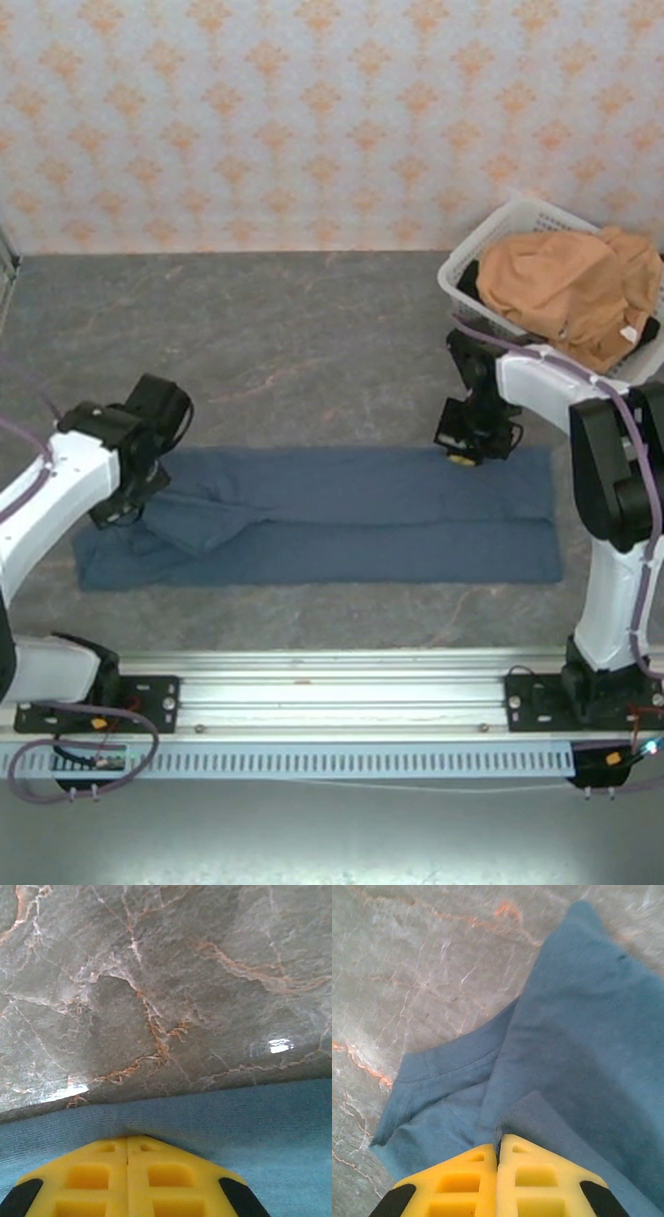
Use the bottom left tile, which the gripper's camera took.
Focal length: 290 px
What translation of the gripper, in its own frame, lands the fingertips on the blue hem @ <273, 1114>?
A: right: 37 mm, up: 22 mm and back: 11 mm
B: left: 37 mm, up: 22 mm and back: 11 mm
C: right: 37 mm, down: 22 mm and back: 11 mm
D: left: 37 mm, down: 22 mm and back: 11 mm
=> A
